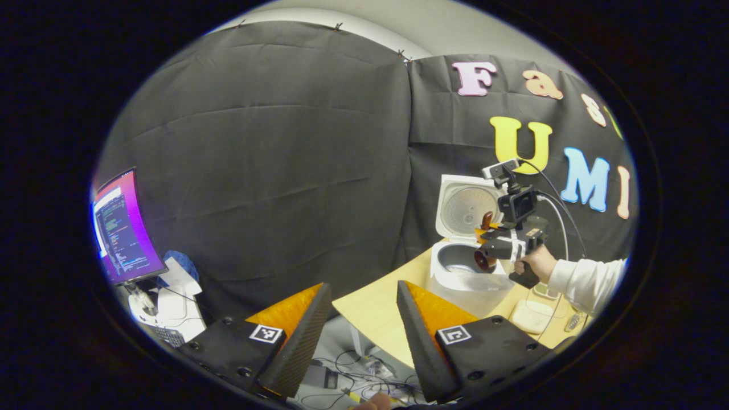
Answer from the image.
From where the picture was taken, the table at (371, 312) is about 50.7cm away.
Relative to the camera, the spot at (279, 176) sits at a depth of 67.1cm.
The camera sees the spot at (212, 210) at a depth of 50.4cm.
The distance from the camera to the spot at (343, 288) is 108.8cm.
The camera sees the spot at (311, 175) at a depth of 77.4cm.
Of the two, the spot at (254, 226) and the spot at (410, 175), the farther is the spot at (410, 175).
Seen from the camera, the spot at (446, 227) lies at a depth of 63.3cm.
